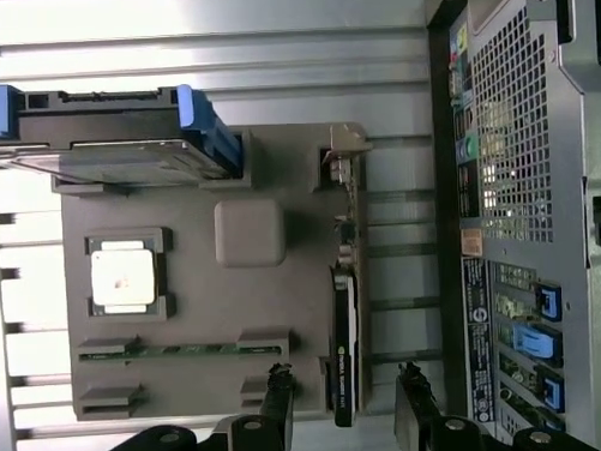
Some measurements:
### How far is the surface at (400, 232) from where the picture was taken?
approx. 347 millimetres

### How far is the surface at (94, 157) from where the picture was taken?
approx. 219 millimetres

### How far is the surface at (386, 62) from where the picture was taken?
approx. 346 millimetres

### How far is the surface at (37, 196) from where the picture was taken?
approx. 353 millimetres

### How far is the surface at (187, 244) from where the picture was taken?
approx. 343 millimetres

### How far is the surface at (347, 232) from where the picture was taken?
approx. 271 millimetres

